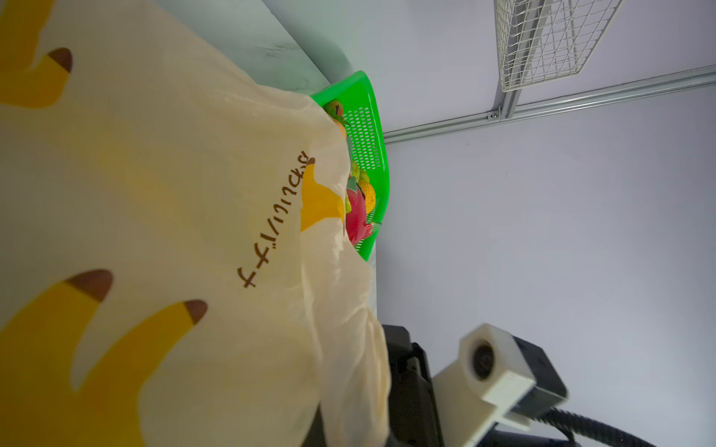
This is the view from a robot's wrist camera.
Need depth of point (530, 396) from the camera. No need to be exact.
14 centimetres
Taking point (371, 367) as the closer one, how much farther is point (433, 69)? No need to be exact.
48 centimetres
Can you tell how far point (337, 389) is from the camera? No need to be exact.
7 centimetres
Depth comparison between point (555, 27) and point (444, 114): which is farther?
point (444, 114)
Guess how far point (486, 199) is from the lens. No need to be exact.
75 centimetres
